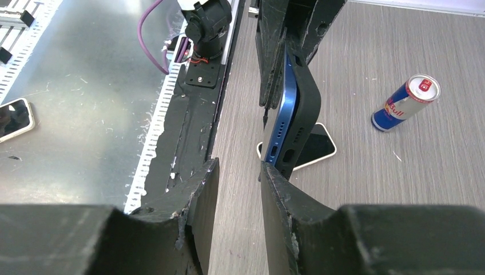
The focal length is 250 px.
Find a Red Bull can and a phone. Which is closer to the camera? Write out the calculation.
Red Bull can: pixel (418, 91), depth ~ 40.4 cm
Phone: pixel (17, 123), depth ~ 50.4 cm
Compare the depths: 40.4 < 50.4
Answer: Red Bull can
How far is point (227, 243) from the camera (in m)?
0.44
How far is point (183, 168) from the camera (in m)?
0.49
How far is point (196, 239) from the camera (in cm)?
8.1
